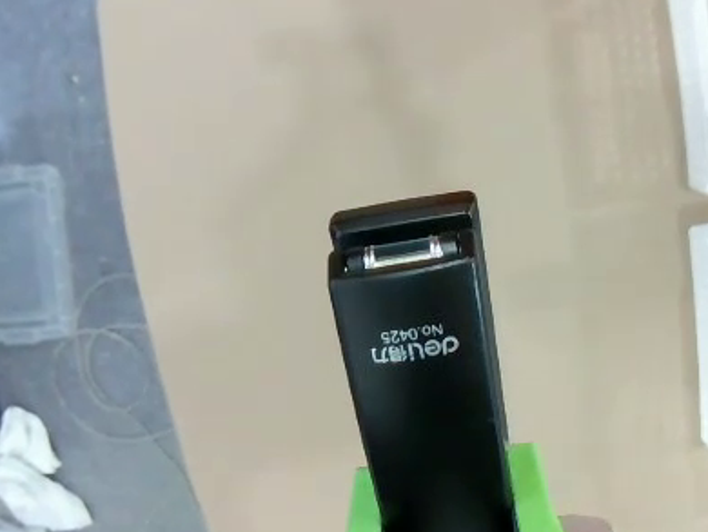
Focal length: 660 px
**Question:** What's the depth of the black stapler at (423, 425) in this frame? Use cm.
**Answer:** ~11.6cm

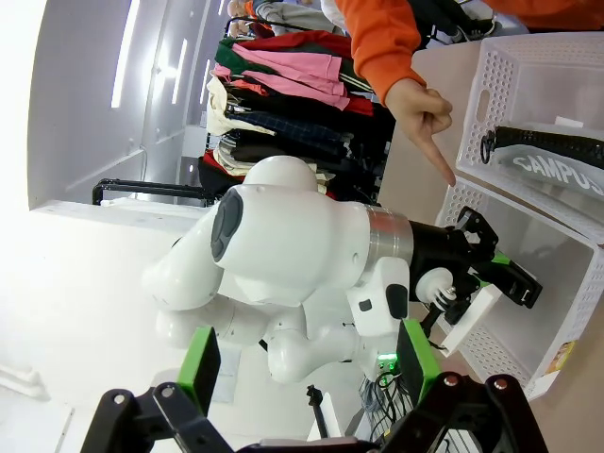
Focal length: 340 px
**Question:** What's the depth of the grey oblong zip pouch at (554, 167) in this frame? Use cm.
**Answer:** ~32.2cm

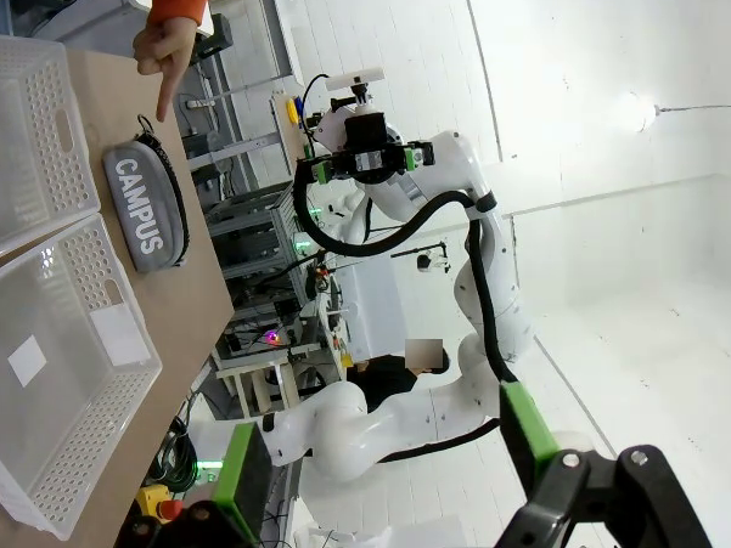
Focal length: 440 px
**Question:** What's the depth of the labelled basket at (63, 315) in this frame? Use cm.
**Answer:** ~43.4cm

